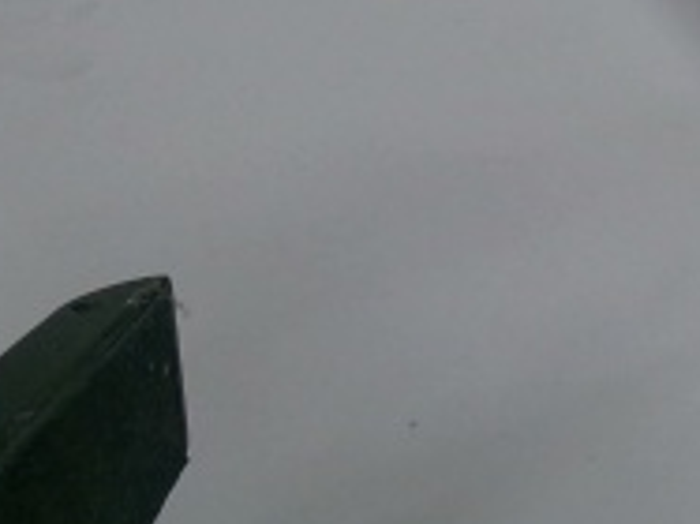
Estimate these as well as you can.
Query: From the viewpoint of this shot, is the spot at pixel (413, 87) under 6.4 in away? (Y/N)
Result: N
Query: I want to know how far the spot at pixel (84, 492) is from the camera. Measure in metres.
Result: It's 0.076 m away.
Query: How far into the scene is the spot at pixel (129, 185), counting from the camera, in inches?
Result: The spot at pixel (129, 185) sits about 7.8 in away.
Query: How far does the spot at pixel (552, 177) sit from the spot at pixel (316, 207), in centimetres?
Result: The distance is about 5.6 cm.
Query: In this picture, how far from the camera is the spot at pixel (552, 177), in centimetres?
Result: Its depth is about 19.0 cm.
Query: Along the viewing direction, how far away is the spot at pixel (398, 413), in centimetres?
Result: The camera is 15.8 cm from the spot at pixel (398, 413).
